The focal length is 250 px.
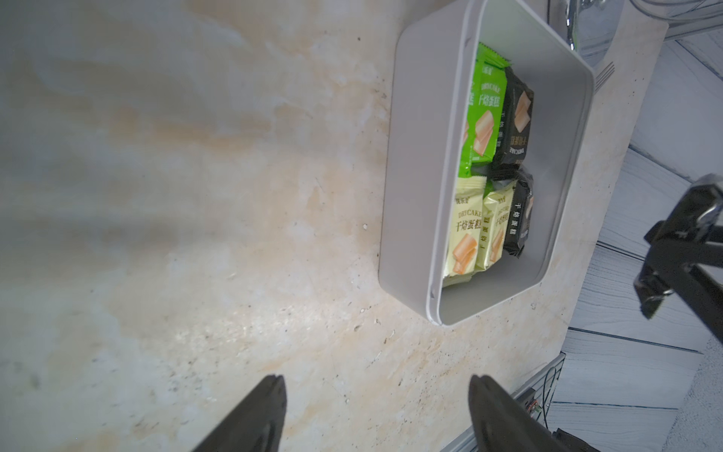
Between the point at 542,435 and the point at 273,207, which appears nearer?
the point at 542,435

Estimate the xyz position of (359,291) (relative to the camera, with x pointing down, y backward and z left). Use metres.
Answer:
(0.041, -0.194, 0.006)

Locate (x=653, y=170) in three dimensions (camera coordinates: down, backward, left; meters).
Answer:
(-0.130, -0.536, -0.609)

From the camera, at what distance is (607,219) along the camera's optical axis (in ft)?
1.921

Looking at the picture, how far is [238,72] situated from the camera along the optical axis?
117 mm

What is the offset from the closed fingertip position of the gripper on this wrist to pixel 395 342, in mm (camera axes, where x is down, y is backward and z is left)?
(43, -140, -26)

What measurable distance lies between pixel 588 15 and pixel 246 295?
403mm

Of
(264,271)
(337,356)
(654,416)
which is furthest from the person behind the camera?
(654,416)

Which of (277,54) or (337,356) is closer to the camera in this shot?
(277,54)

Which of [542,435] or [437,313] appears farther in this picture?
[437,313]

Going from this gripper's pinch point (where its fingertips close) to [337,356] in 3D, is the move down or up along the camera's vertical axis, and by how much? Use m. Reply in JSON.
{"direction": "down", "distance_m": 0.038}

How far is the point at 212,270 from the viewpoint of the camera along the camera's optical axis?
0.131m

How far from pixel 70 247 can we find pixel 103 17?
0.266 feet

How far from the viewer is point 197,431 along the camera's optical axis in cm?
14.6

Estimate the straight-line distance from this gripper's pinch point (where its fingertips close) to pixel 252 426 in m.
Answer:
0.041

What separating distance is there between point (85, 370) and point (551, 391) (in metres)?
0.882

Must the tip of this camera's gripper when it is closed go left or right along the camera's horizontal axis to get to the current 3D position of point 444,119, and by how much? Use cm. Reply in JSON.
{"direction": "right", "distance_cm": 4.2}

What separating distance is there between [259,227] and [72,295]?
0.076 metres

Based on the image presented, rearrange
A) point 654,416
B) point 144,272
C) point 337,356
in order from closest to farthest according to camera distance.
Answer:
point 144,272 < point 337,356 < point 654,416

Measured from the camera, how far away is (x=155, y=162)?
10.8 centimetres

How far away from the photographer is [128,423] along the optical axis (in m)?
0.125

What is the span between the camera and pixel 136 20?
95 millimetres

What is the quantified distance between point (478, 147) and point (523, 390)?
1.772 feet

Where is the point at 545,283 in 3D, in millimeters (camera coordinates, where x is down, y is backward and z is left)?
(79, -442, -311)

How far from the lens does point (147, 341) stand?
0.121m

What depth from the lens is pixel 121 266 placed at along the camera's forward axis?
0.109 meters

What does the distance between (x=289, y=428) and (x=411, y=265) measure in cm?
14.4
